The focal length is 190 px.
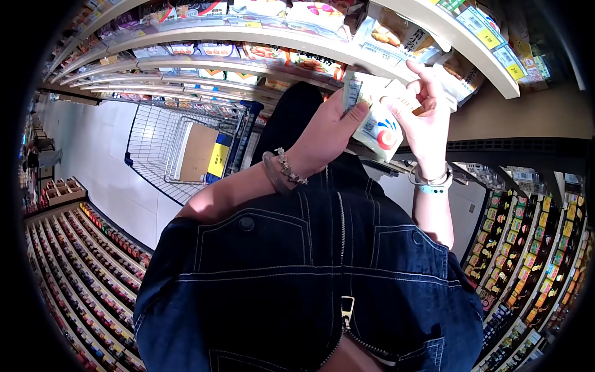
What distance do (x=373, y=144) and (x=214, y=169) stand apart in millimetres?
809

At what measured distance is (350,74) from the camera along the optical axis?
193mm

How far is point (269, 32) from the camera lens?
29.8 cm

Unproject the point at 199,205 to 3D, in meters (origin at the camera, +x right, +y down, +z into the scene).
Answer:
(-0.153, 0.030, 0.233)

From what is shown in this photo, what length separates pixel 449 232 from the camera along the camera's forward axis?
0.844 ft

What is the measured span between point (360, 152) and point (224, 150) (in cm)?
76.0

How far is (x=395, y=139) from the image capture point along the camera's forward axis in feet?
0.699

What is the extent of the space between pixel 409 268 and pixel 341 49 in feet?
1.288

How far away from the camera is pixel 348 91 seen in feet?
0.668

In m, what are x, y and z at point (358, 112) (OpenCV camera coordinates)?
(0.055, -0.082, 0.202)

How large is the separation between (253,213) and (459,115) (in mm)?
492

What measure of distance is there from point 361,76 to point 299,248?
0.649 ft

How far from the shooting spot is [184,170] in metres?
0.679

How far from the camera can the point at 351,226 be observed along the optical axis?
188mm

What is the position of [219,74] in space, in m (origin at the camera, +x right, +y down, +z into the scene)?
(-0.390, -0.473, 0.657)

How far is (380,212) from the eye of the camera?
209mm

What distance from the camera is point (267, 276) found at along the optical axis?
0.142 meters

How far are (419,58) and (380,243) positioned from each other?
342mm
